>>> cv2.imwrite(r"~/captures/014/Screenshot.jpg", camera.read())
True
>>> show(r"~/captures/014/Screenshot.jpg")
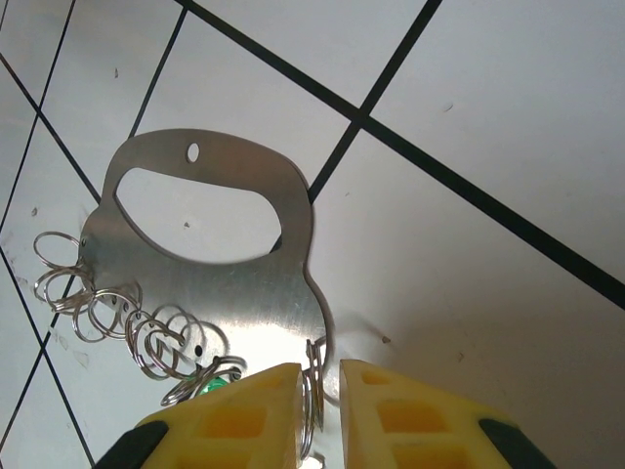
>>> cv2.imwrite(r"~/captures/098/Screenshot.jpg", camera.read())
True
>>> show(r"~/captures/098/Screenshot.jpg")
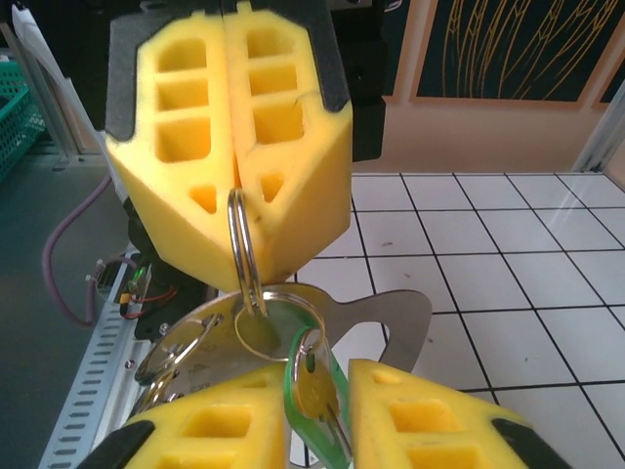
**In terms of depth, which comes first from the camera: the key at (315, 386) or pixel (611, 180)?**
The key at (315, 386)

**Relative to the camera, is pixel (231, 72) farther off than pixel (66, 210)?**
No

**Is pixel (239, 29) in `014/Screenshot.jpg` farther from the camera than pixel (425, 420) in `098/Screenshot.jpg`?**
Yes

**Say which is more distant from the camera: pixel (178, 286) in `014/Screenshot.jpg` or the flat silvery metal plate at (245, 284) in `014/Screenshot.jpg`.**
Pixel (178, 286) in `014/Screenshot.jpg`

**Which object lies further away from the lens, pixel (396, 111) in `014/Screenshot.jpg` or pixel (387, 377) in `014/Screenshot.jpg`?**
Pixel (396, 111) in `014/Screenshot.jpg`

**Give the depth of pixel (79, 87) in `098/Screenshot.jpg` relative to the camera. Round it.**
5 in

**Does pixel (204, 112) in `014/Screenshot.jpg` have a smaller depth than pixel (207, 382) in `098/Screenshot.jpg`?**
No

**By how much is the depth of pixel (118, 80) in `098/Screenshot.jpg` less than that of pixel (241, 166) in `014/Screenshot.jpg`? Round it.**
2 in

